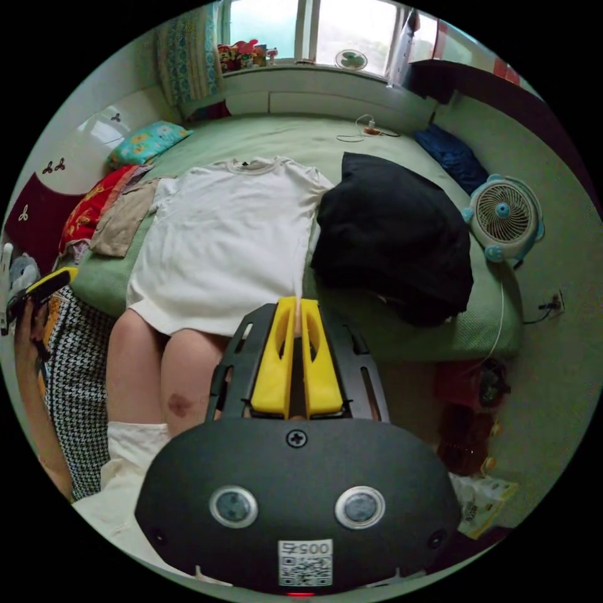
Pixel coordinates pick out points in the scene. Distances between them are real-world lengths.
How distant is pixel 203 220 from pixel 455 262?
0.605m

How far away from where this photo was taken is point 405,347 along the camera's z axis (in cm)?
35.5

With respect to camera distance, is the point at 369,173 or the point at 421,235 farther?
the point at 369,173

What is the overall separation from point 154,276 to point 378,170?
61.6cm

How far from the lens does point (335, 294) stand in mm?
342

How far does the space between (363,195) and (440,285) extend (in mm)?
203

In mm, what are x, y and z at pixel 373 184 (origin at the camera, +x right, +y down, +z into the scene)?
(134, -233, 277)

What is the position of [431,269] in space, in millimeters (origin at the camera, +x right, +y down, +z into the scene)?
(212, -61, 245)

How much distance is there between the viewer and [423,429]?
2.380 feet

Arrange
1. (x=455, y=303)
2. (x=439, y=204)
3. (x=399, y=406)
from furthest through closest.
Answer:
(x=399, y=406) → (x=439, y=204) → (x=455, y=303)

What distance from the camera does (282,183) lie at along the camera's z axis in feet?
1.504

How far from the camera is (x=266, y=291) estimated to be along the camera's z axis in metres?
0.343

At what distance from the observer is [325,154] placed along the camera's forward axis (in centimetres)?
57.1

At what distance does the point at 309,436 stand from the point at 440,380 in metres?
1.051

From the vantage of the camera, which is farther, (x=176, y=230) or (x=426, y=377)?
(x=426, y=377)

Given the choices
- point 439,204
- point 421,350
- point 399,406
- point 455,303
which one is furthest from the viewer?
point 399,406

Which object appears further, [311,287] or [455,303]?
[311,287]

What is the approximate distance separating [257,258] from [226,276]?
0.256 ft

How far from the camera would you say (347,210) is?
10.49 inches

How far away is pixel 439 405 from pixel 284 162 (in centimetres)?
142.3

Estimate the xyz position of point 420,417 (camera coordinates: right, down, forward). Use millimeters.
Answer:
(661, 633, 747)

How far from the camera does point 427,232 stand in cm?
24.9

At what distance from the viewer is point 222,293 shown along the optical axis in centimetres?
34.7
